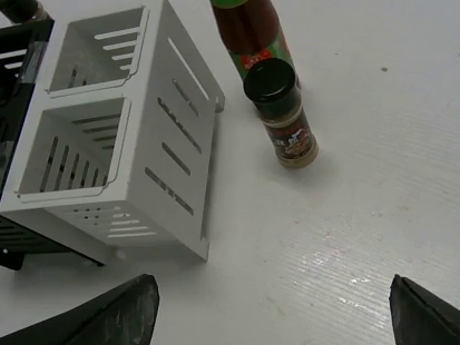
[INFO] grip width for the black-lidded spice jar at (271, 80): 3cm.
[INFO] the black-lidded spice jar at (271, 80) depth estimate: 33cm.
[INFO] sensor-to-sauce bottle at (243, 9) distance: 34cm.
